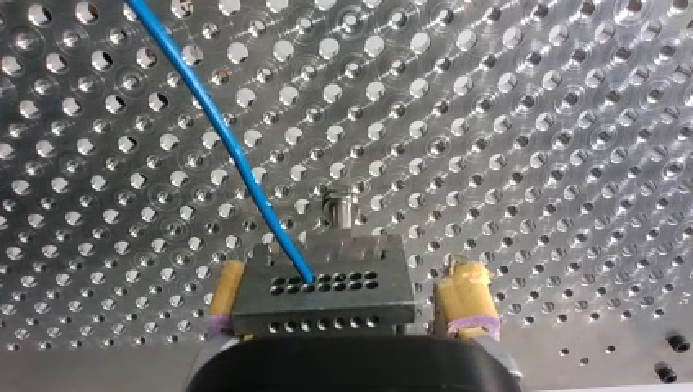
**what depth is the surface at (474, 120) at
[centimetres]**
Somewhere near 23.3 cm.

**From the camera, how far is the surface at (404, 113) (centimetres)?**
Its depth is about 23.1 cm.

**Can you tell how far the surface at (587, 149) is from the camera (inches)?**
9.5 in.

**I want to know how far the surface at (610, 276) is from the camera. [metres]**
0.284 m.

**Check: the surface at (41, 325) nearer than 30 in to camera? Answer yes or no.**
Yes

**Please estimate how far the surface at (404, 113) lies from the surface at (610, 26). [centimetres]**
Best guess: 9.4 cm.

